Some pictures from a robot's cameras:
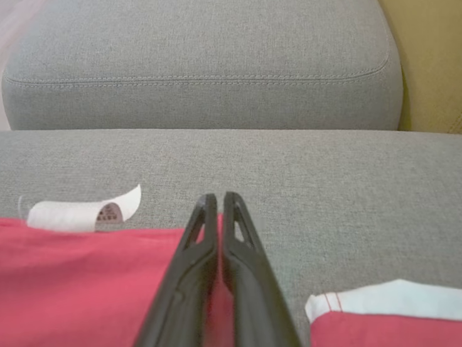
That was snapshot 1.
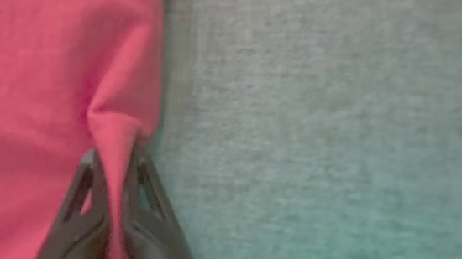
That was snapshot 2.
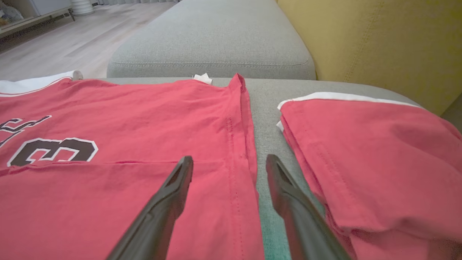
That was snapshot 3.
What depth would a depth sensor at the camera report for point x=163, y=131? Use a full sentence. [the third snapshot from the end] The estimated depth of point x=163, y=131 from the camera is 28.6 cm.
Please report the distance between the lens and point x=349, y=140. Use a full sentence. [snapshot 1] The distance from the camera to point x=349, y=140 comes out to 26.6 cm.
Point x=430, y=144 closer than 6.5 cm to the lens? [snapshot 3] no
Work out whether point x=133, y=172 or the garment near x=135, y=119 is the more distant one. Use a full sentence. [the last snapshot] Comparing how far point x=133, y=172 and the garment near x=135, y=119 are from the camera, the farther is the garment near x=135, y=119.
